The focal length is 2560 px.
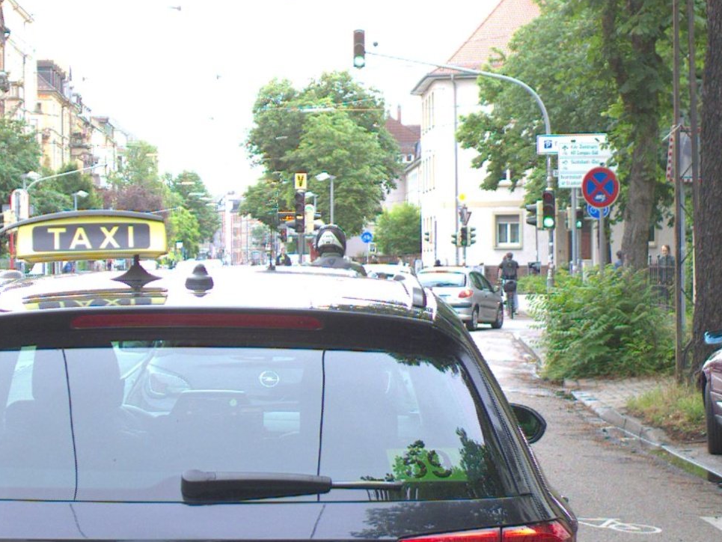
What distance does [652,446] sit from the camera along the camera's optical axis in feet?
73.1

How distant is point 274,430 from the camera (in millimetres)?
4899

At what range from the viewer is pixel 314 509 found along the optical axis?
494 cm

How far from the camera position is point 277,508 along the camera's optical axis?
16.3 ft

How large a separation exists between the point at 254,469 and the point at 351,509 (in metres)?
0.20

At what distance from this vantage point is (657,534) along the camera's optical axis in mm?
14841

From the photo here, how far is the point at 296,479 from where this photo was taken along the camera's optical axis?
4.92m

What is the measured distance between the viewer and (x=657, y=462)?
20.4 meters

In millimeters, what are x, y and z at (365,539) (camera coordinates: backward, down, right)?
(-4813, 501, 9)

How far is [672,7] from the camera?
1283 inches

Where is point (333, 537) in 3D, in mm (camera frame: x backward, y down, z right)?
(-4952, 512, -54)

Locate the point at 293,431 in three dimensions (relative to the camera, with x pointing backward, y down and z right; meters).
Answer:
(-4.91, 0.31, -0.13)

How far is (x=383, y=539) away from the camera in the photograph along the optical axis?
16.0ft
